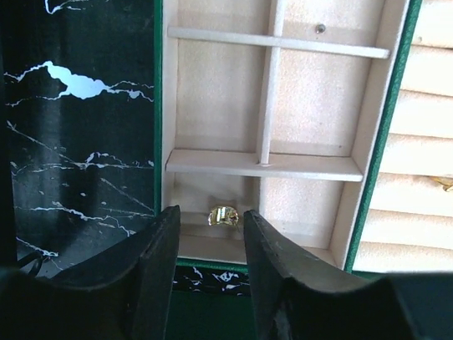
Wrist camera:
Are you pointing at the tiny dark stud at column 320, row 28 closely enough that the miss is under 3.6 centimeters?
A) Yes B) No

B

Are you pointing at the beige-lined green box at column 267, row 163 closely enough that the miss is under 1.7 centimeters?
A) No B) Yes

A

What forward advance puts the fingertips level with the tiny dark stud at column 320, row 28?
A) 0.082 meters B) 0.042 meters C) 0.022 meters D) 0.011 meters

B

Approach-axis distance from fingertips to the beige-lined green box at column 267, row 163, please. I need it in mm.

11 millimeters

